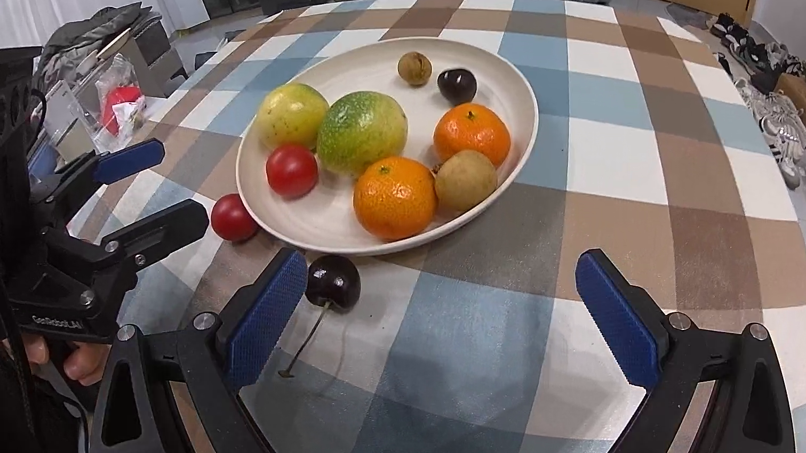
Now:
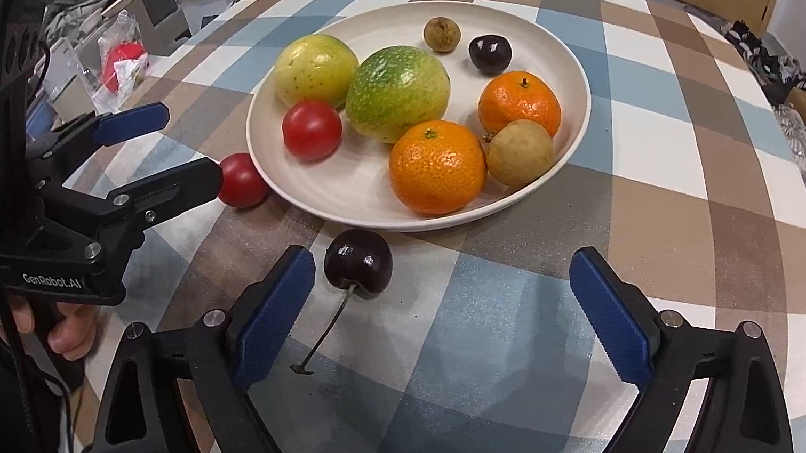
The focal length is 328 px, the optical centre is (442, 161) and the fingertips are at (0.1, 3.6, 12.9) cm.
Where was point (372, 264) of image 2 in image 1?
[342, 284]
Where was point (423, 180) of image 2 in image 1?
[378, 211]
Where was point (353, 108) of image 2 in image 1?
[322, 151]
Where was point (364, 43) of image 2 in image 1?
[339, 84]
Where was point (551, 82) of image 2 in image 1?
[505, 108]
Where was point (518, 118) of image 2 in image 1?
[464, 148]
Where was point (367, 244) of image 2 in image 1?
[338, 267]
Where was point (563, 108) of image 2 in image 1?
[513, 133]
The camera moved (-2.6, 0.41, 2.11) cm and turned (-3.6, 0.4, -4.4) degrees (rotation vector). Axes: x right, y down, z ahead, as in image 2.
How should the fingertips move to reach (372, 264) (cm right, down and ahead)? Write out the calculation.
In image 1: (342, 284)
Lens distortion: too large to triangulate
Depth by eye ~ 13.2 cm
Right of the camera ~ -3.0 cm
Down from the camera ~ 4.4 cm
From the fingertips = (right, down, depth) - fingertips = (-3.0, 4.4, 13.2) - (0.1, 3.6, 12.9) = (-3.1, 0.8, 0.3) cm
Between the fingers? maybe
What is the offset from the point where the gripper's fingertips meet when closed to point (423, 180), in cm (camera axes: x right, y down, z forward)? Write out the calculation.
In image 1: (378, 211)
Lens distortion: small
Corrected for the turn = (378, 211) rotated by (3.6, -0.4, 4.4) degrees = (373, 185)
Disparity in x = 373 - 423 = -50 px
Pixels from centre = 373 - 442 = -69 px
Depth = (focal length * move right - pixels from centre * move ahead) / disparity = (328 * (-2.6) - (-69) * 2.11) / (-50) = (-852.8 - (-145.59)) / (-50) = -707.21 / (-50) = 14.1 cm
Right of the camera = (x - centre x) * depth / focal length = (423 - 442) * 14.1 / 328 = -0.8 cm
Down from the camera = (y - centre y) * depth / focal length = (180 - 161) * 14.1 / 328 = 0.8 cm
From the fingertips = (right, down, depth) - fingertips = (-0.8, 0.8, 14.1) - (0.1, 3.6, 12.9) = (-0.9, -2.8, 1.2) cm
Between the fingers? no
